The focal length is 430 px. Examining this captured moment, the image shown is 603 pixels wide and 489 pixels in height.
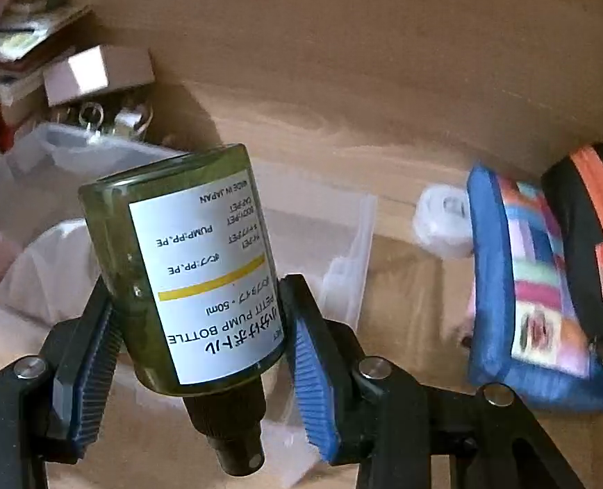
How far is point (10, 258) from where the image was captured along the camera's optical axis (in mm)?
212

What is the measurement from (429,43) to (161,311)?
0.948ft

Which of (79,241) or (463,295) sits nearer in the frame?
(79,241)

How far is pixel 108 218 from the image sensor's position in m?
0.08

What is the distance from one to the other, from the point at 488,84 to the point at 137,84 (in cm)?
29.1

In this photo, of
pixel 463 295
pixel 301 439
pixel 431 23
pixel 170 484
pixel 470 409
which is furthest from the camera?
pixel 463 295

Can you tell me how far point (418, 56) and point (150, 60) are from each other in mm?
229

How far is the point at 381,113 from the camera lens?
0.34 metres

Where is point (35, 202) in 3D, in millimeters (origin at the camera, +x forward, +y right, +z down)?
(287, -205, -29)

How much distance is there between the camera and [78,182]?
312 millimetres

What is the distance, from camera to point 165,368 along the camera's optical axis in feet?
0.30

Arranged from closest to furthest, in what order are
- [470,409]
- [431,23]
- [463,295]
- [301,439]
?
[470,409]
[301,439]
[431,23]
[463,295]

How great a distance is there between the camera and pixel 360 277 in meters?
0.21

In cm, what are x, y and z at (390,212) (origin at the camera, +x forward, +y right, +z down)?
(37.8, 8.0, -2.6)

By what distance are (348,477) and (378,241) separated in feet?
0.63

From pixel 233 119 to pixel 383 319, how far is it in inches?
8.36

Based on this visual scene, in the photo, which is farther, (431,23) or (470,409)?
(431,23)

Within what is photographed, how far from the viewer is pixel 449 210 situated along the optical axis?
34.3 centimetres

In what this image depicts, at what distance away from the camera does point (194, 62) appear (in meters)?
0.33

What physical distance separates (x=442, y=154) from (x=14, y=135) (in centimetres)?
36.6

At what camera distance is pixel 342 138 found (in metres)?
0.36

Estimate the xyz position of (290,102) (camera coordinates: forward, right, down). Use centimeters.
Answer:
(34.5, -0.7, -11.7)

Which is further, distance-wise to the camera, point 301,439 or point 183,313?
point 301,439
